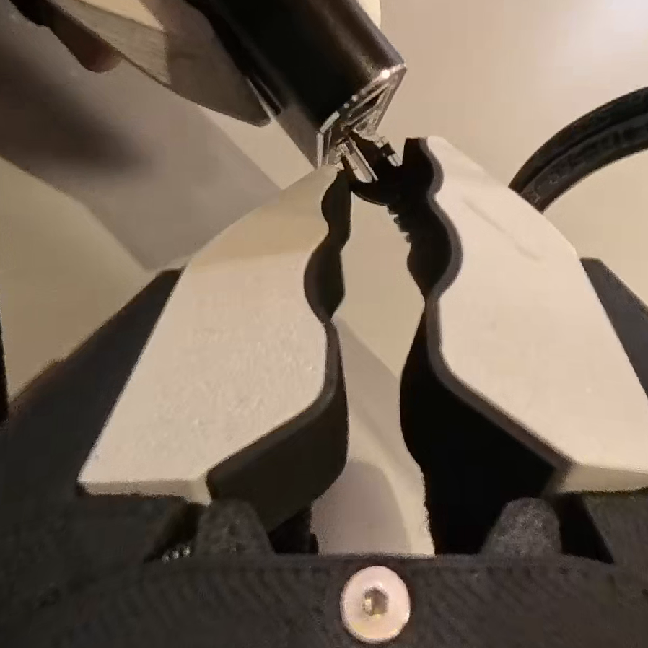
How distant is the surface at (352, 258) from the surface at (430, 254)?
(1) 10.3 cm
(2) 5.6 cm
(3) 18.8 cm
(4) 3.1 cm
1
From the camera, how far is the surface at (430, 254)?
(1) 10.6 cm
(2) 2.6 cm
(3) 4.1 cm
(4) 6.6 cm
1
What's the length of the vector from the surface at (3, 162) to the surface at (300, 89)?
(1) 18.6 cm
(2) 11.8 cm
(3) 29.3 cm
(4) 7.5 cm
2
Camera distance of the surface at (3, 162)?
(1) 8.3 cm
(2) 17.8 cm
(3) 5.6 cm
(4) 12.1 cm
2
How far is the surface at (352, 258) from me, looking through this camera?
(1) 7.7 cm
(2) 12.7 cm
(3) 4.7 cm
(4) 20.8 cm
4
